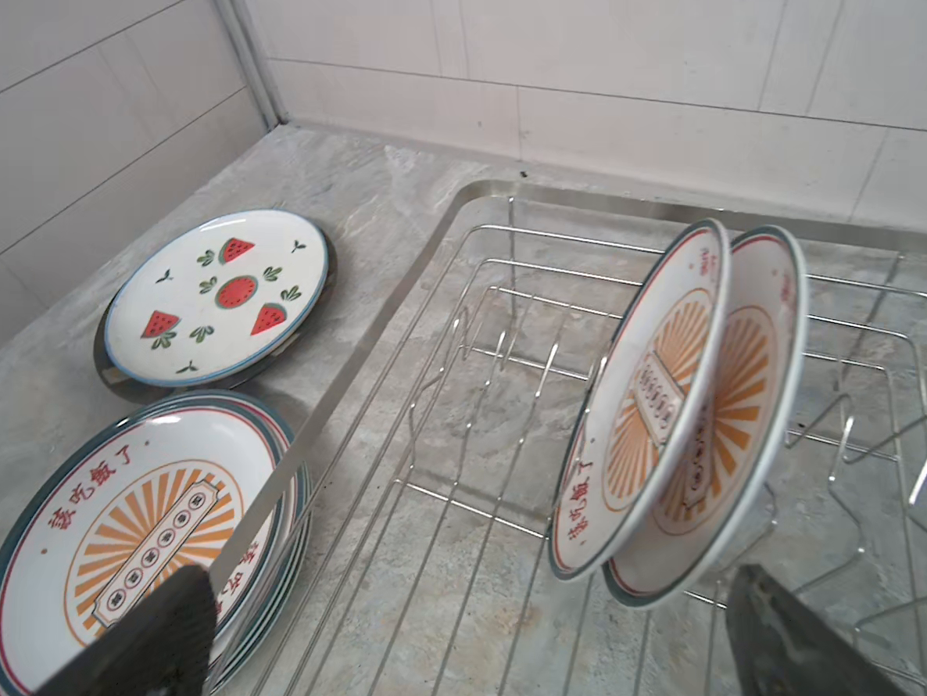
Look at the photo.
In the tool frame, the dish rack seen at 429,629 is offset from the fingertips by 1 cm left, 21 cm down and 13 cm forward.
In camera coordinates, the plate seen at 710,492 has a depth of 20 cm.
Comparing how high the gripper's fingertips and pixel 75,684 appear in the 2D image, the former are higher.
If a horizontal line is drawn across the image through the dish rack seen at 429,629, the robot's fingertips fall above it.
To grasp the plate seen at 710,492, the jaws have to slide right.
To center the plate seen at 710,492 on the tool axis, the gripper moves 10 cm right and 6 cm down.
